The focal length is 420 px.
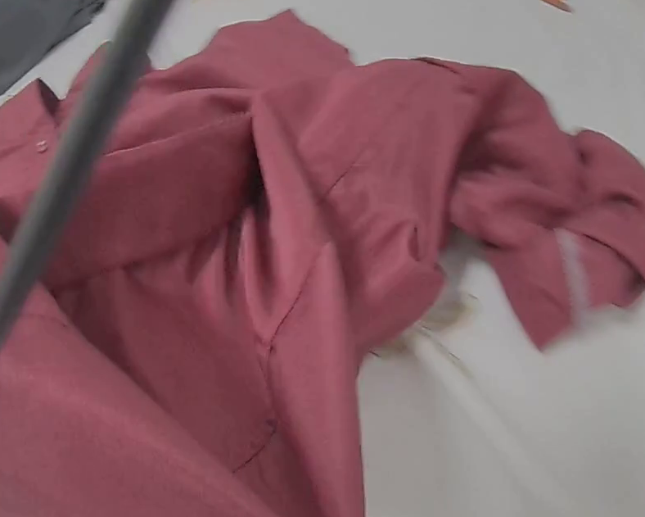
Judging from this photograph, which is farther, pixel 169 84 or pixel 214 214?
pixel 169 84

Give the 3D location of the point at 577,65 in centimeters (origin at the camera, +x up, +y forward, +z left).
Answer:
(16.6, 30.9, -19.8)

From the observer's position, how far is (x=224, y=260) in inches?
8.71

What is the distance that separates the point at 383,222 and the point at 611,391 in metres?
0.146

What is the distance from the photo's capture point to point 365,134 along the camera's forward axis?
0.648 ft

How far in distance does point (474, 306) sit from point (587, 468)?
0.335ft

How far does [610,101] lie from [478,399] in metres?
0.256

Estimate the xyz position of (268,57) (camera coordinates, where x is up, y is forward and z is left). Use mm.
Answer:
(152, 318, 41)

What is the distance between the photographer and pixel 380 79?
0.200 m

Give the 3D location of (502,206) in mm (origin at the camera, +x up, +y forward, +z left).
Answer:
(26, 188, -81)

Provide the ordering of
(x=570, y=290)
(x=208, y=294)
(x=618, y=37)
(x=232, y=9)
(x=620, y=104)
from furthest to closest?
(x=232, y=9)
(x=618, y=37)
(x=620, y=104)
(x=208, y=294)
(x=570, y=290)

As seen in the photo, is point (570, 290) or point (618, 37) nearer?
point (570, 290)

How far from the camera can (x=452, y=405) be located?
0.632ft

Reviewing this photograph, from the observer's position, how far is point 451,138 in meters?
0.185

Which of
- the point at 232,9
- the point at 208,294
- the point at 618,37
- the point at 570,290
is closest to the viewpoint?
the point at 570,290

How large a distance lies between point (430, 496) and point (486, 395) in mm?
58

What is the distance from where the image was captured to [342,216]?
193 mm

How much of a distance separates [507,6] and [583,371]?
1.098 ft

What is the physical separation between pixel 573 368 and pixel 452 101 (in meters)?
0.144

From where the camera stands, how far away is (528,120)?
205mm

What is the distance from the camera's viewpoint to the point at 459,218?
194mm

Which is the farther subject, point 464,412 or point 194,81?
point 194,81

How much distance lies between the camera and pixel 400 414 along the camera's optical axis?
0.638 feet
